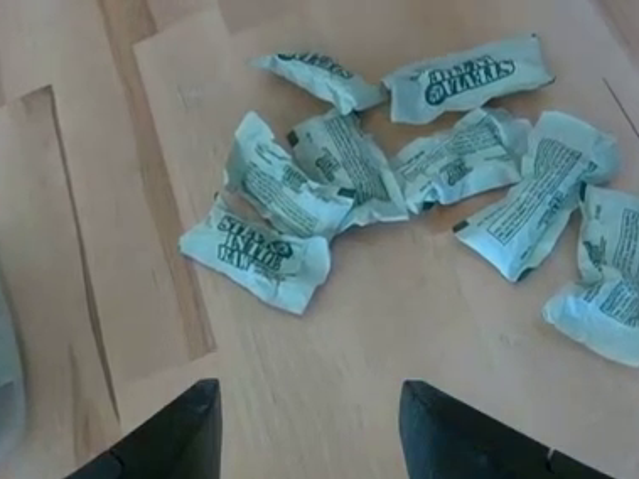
<question>Give the true size of the green-and-white Stevia packet at (451, 83) along its longest axis. Tell me briefly.</question>
<answer>The actual length of the green-and-white Stevia packet at (451, 83) is close to 0.058 metres.</answer>
